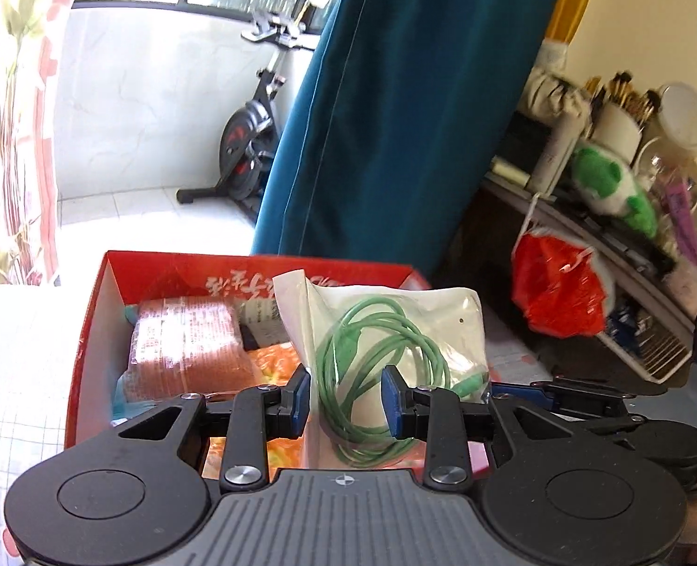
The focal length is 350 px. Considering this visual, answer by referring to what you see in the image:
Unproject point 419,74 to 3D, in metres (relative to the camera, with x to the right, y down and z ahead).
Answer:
(0.086, -0.254, 0.364)

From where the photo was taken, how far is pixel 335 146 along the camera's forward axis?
40.1cm

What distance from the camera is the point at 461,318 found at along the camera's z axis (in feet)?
0.668

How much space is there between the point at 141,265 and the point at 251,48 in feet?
6.101

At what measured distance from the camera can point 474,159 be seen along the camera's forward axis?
1.443ft

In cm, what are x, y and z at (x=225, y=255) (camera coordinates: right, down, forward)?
(-10.5, -2.3, 28.6)

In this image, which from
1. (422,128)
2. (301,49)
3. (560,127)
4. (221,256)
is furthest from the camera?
(301,49)

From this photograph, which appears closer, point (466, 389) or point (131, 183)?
point (466, 389)

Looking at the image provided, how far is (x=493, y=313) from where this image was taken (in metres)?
0.631

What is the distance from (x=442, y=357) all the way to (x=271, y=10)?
2.215m

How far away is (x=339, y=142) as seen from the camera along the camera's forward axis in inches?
15.74

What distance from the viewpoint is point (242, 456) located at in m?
0.066

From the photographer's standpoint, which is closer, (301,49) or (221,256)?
(221,256)

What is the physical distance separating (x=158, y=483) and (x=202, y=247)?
1496 mm

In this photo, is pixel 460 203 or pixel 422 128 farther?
pixel 460 203

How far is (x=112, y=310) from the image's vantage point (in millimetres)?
231

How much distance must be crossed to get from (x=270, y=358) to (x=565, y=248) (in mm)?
405

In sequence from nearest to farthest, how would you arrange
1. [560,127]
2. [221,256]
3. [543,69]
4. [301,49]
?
[221,256]
[560,127]
[543,69]
[301,49]

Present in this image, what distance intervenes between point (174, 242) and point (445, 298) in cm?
143.0

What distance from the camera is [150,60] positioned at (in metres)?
1.262

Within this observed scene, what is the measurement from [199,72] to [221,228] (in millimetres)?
883

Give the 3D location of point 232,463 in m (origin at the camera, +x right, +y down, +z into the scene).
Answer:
(-0.024, 0.038, 0.063)

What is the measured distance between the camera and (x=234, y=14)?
1.382 metres
